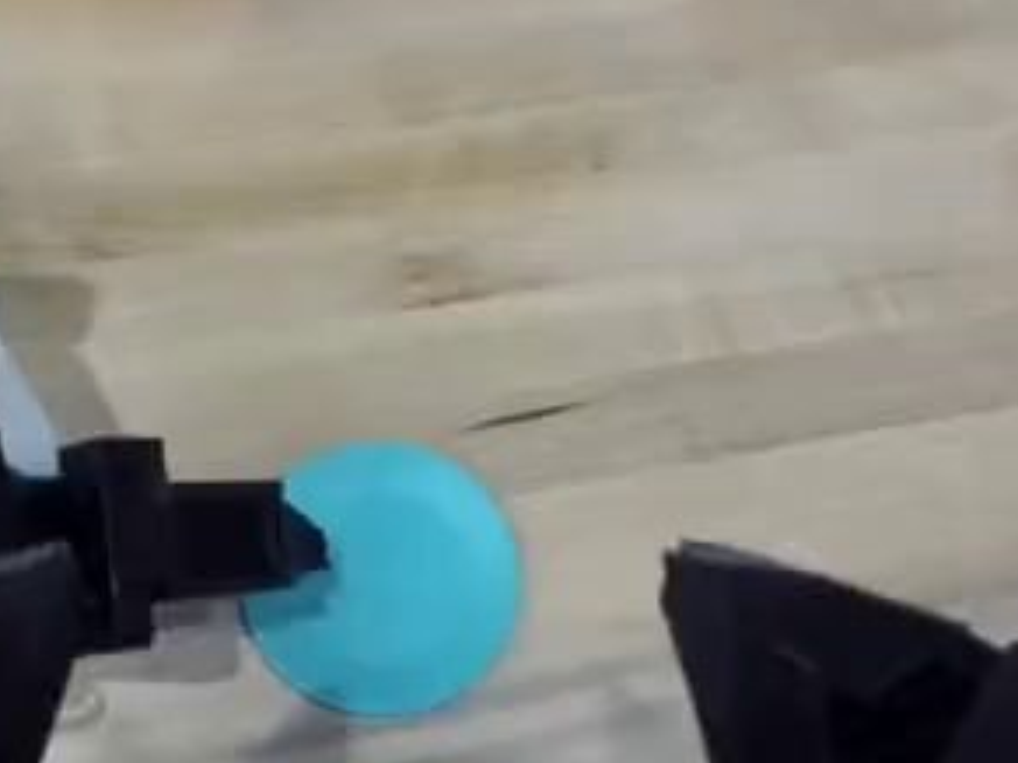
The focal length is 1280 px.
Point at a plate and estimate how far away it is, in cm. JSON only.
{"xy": [383, 635], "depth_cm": 52.0}
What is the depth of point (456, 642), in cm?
52.0
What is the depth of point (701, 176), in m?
0.600
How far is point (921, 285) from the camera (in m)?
0.592
